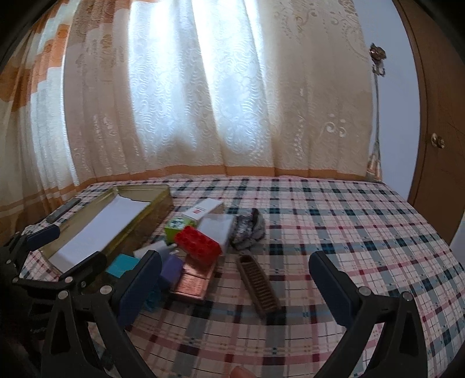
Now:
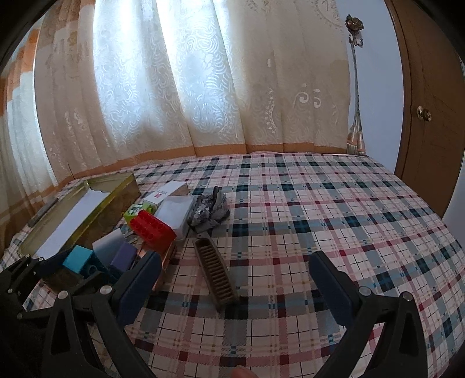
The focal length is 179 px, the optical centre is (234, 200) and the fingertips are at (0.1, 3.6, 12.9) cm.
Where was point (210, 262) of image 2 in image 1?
[253, 276]
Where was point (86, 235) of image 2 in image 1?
[124, 243]
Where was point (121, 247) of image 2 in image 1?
[169, 259]
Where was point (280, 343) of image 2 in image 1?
[313, 344]
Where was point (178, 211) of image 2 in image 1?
[220, 229]
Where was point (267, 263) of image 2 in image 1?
[301, 279]
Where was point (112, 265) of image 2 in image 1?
[161, 276]
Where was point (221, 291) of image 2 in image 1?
[265, 301]
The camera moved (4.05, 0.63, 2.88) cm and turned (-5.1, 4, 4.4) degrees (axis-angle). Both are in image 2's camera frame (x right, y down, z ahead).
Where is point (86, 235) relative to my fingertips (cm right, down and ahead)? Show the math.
Match in image 1: (124, 243)
Lens distortion: too large to triangulate
Depth by eye ~ 19.3 cm
Right of the camera ~ -21.9 cm
Down from the camera ~ 5.2 cm
From the fingertips = (right, down, depth) - fingertips = (-21.9, 5.2, 19.3) - (0.1, 3.6, 12.9) = (-22.0, 1.6, 6.4) cm
Is that point where the fingertips would close? no
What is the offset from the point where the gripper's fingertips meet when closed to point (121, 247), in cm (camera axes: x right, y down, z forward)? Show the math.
Match in image 1: (169, 259)
Lens distortion: too large to triangulate
Depth by eye ~ 16.7 cm
Right of the camera ~ -12.7 cm
Down from the camera ~ 5.3 cm
From the fingertips = (right, down, depth) - fingertips = (-12.7, 5.3, 16.7) - (0.1, 3.6, 12.9) = (-12.8, 1.7, 3.8) cm
Is that point where the fingertips would close? no
